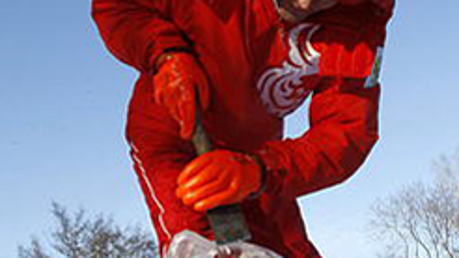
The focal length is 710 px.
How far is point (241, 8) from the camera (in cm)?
164.2
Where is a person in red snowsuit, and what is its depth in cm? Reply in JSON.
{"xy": [250, 75], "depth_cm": 171.2}
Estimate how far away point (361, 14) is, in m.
1.632
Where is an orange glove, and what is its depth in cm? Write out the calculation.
Location: (219, 180)
Endpoints: (176, 191), (262, 169)
Size in pixels = √((262 − 176)² + (191 − 169)²) = 89 px
Physical size ≈ 17.6 cm
Depth = focal length × physical size / size in pixels = 710 × 17.6 / 89 = 140.4 cm
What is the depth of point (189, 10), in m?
1.653
